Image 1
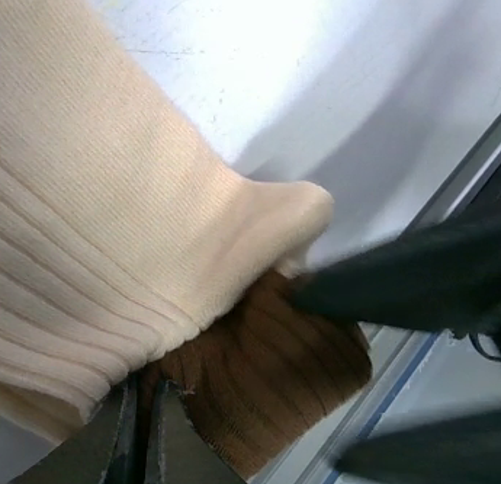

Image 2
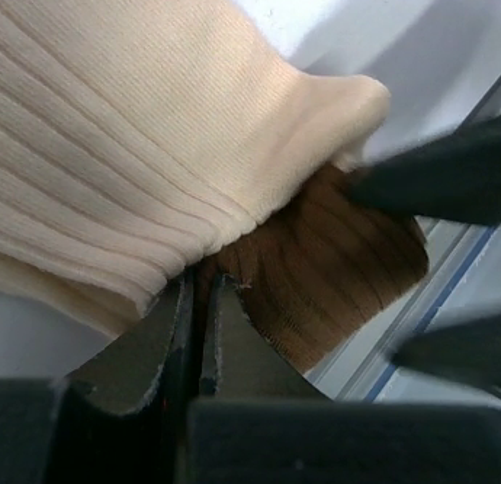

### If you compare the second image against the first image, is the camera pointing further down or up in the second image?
Down.

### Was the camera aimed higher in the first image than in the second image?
Yes.

